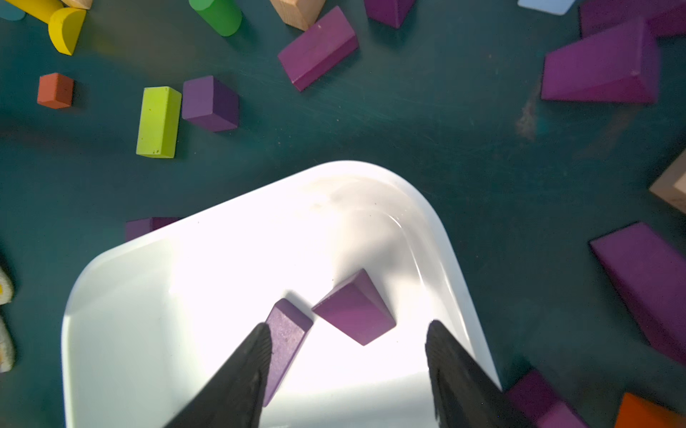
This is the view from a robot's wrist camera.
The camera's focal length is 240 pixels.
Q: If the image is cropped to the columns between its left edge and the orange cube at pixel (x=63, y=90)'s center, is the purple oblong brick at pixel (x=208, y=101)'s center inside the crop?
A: no
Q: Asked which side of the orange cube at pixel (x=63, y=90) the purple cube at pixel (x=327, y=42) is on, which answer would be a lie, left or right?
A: left
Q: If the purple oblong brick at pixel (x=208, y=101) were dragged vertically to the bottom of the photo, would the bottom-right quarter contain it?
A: no
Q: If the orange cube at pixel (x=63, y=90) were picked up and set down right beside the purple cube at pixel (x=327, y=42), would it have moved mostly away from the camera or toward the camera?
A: toward the camera
